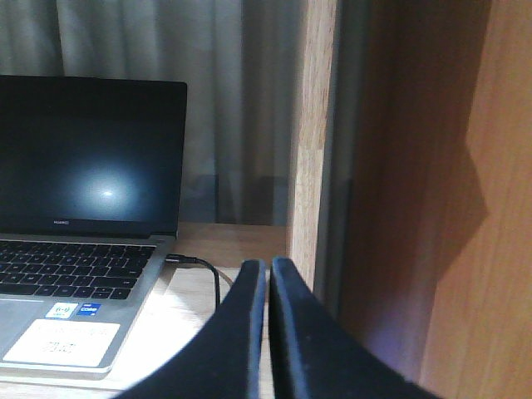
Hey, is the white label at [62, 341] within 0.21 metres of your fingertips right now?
No.

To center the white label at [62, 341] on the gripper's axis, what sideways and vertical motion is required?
0.174 metres left / 0.184 metres down.

